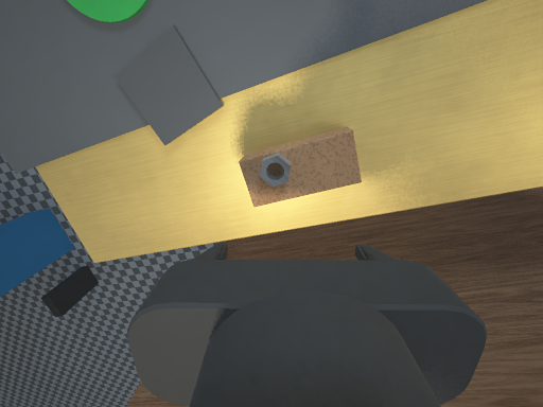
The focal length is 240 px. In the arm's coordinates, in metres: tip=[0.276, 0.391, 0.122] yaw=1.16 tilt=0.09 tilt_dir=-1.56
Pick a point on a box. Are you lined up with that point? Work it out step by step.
Box: pixel (308, 166)
Where the gripper would land: (293, 189)
Error right in the image ≈ 0.013 m
Error up in the image ≈ 0.035 m
Image right, in the arm's axes = (cos(yaw), sin(yaw)) = (cos(1.16), sin(1.16)) = (0.399, 0.917)
Image up, in the arm's axes = (-sin(yaw), cos(yaw)) = (-0.917, 0.399)
Move = error right · image right + error up · image up = 0.013 · (0.399, 0.917) + 0.035 · (-0.917, 0.399) = (-0.027, 0.026) m
Target = tip + move = (0.276, 0.391) + (-0.027, 0.026) = (0.249, 0.417) m
Length of the move = √((-0.027)² + 0.026²) = 0.037 m
Lined up (within 0.02 m)? 0.037 ≥ 0.02, so no
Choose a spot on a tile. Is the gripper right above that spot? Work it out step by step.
Tile: pixel (169, 87)
Where the gripper would land: (293, 189)
Error right in the image ≈ -0.124 m
Error up in the image ≈ 0.106 m
Image right, in the arm's axes = (cos(yaw), sin(yaw)) = (cos(1.16), sin(1.16)) = (0.399, 0.917)
Image up, in the arm's axes = (-sin(yaw), cos(yaw)) = (-0.917, 0.399)
Move = error right · image right + error up · image up = -0.124 · (0.399, 0.917) + 0.106 · (-0.917, 0.399) = (-0.147, -0.071) m
Target = tip + move = (0.276, 0.391) + (-0.147, -0.071) = (0.129, 0.320) m
Length of the move = √((-0.147)² + (-0.071)²) = 0.163 m
Lined up (within 0.02 m)? 0.163 ≥ 0.02, so no
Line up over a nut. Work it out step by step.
Nut: pixel (272, 177)
Where the gripper would land: (293, 189)
Error right in the image ≈ -0.021 m
Error up in the image ≈ 0.027 m
Image right, in the arm's axes = (cos(yaw), sin(yaw)) = (cos(1.16), sin(1.16)) = (0.399, 0.917)
Image up, in the arm's axes = (-sin(yaw), cos(yaw)) = (-0.917, 0.399)
Move = error right · image right + error up · image up = -0.021 · (0.399, 0.917) + 0.027 · (-0.917, 0.399) = (-0.033, -0.008) m
Target = tip + move = (0.276, 0.391) + (-0.033, -0.008) = (0.243, 0.383) m
Length of the move = √((-0.033)² + (-0.008)²) = 0.034 m
Lined up before the move (within 0.02 m)? 0.034 ≥ 0.02, so no
